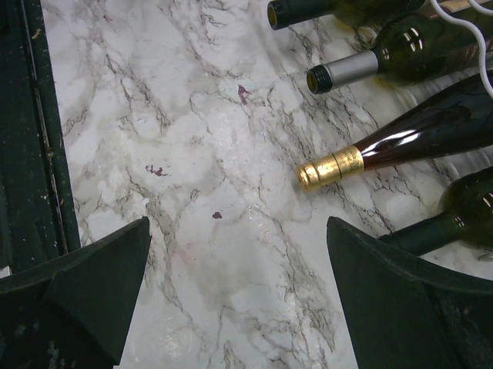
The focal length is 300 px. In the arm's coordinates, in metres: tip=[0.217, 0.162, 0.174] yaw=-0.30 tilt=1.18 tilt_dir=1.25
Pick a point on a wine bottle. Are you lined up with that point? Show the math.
Wine bottle: at (464, 219)
Spot straight below the gripper: (235, 254)
Gap right in the picture ≈ 0.199 m
Gap up in the picture ≈ 0.023 m
Picture right, in the arm's axes = (cos(yaw), sin(yaw)) = (cos(-0.30), sin(-0.30)) = (0.955, -0.296)
Picture up, in the arm's axes = (-sin(yaw), cos(yaw)) = (0.296, 0.955)
Move = gap right × picture right + gap up × picture up = 0.199 × (0.955, -0.296) + 0.023 × (0.296, 0.955) = (0.197, -0.037) m
Goal = tip + move = (0.217, 0.162) + (0.197, -0.037) = (0.414, 0.125) m
Distance to move = √(0.197² + (-0.037)²) = 0.200 m
Lined up (within 0.02 m)? 0.200 ≥ 0.02, so no
